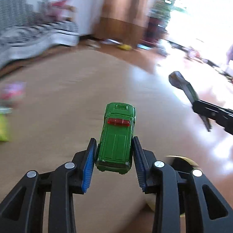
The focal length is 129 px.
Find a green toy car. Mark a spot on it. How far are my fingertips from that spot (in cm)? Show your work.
Where the fingertips would meet: at (112, 142), depth ≈ 13.1 cm
Green toy car: at (116, 135), depth ≈ 11.1 cm
Forward = object depth − fingertip depth = 11.1 − 13.1 = -2.0 cm
Right of the fingertips ≈ 0.4 cm
Down from the fingertips ≈ -1.1 cm
Distance = √(forward² + right² + down²) = √((-2.0)² + 0.4² + (-1.1)²) = 2.3 cm
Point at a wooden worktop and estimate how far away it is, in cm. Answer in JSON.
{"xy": [54, 103], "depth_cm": 28.1}
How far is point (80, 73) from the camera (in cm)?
38.5
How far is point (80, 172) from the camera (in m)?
0.072
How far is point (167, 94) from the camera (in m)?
0.368
